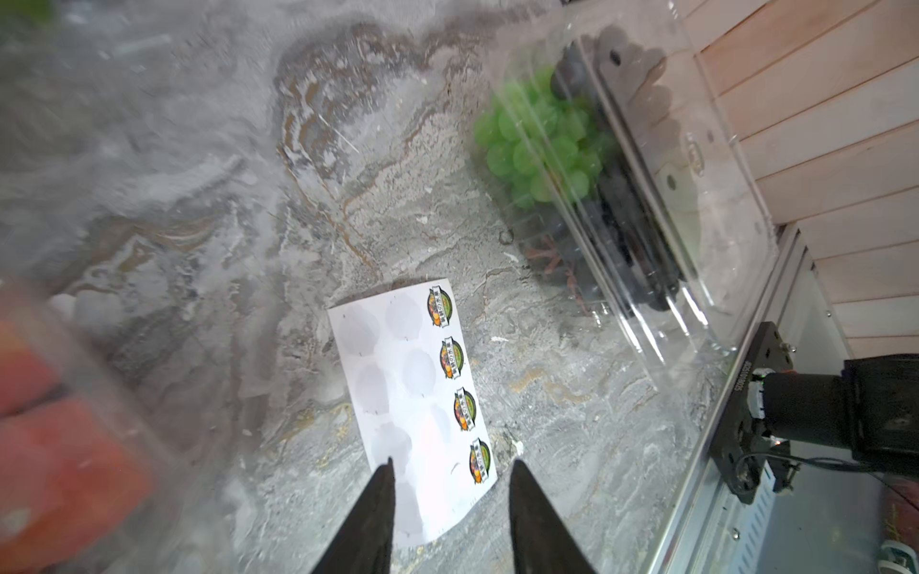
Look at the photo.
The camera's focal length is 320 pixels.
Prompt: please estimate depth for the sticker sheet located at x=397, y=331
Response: approximately 6.9in

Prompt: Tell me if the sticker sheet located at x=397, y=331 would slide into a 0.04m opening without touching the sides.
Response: no

